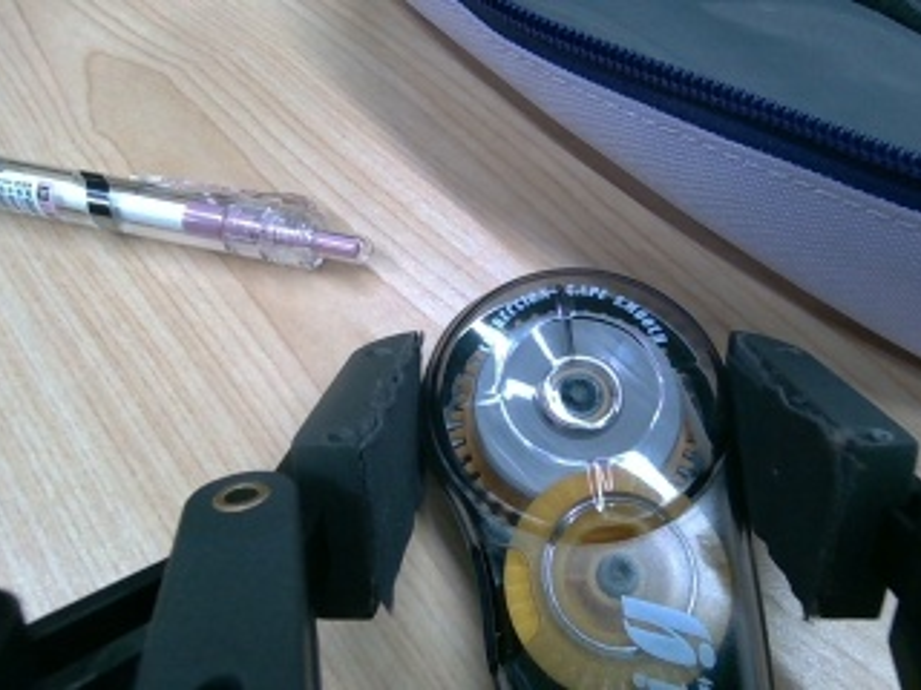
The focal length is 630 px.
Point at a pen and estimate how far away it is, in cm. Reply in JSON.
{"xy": [263, 225], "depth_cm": 12.4}
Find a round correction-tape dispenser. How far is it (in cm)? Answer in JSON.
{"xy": [571, 372], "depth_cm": 8.7}
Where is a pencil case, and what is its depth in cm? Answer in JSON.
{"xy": [758, 130], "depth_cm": 9.1}
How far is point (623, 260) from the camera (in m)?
0.130
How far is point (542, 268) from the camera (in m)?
0.129
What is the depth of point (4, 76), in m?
0.165
